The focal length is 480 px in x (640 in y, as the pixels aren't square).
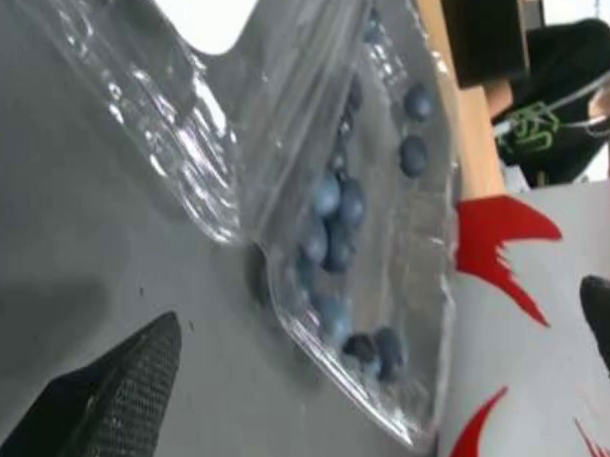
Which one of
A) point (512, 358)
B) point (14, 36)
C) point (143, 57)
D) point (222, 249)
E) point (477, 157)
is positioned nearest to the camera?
point (14, 36)

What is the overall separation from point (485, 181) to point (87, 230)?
0.62 metres

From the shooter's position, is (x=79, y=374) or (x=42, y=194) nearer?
(x=79, y=374)

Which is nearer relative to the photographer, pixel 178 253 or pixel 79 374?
pixel 79 374

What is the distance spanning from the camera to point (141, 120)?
144 mm

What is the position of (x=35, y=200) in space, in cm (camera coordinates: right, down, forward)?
(-6.2, -0.5, 11.5)

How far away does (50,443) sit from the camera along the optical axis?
77mm

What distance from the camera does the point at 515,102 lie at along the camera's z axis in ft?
5.63

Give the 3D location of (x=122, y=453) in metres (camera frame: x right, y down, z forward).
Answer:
(-0.034, 0.031, 0.090)

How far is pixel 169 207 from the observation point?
0.15 metres

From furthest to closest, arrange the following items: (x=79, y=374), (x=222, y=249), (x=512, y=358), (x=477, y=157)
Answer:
(x=477, y=157)
(x=512, y=358)
(x=222, y=249)
(x=79, y=374)

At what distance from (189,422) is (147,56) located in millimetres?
83

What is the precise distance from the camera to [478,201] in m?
0.45

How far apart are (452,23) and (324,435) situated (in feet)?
1.37

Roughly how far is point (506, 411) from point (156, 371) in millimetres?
289

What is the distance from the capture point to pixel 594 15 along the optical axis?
92.99 inches

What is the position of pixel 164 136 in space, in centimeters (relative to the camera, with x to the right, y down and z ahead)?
(-4.2, -2.1, 15.1)

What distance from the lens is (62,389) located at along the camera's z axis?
88 millimetres

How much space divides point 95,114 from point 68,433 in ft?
0.24

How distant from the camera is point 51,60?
12.3cm

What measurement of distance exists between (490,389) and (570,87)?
62.29 inches

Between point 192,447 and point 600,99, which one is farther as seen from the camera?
point 600,99

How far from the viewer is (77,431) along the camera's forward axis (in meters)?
0.08
